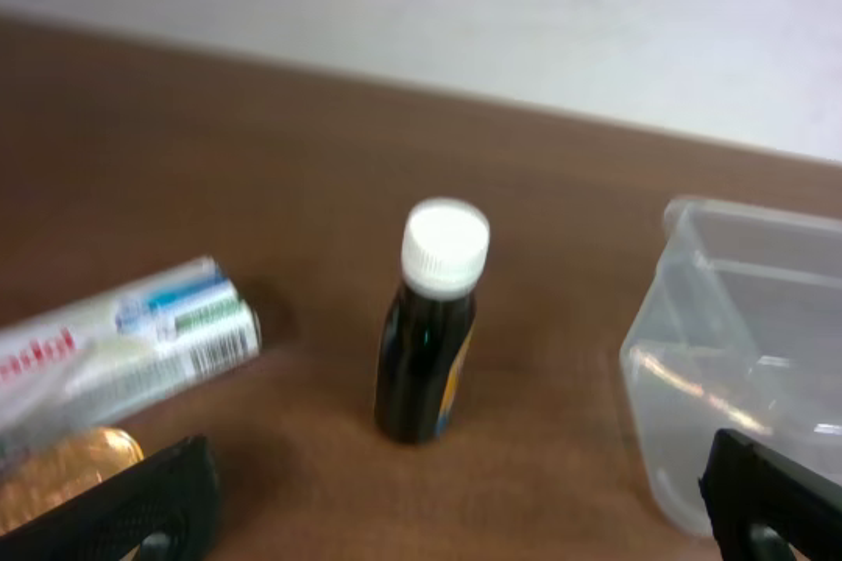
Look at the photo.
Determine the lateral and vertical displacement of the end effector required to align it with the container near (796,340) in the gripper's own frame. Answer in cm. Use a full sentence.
Move the gripper 20.3 centimeters to the right and 9.6 centimeters down.

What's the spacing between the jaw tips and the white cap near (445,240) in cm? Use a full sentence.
The white cap near (445,240) lies roughly 9.3 centimeters from the fingertips.

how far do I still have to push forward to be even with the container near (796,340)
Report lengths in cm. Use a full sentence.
The fingertips would come level with the container near (796,340) after a forward move of 19.1 centimeters.

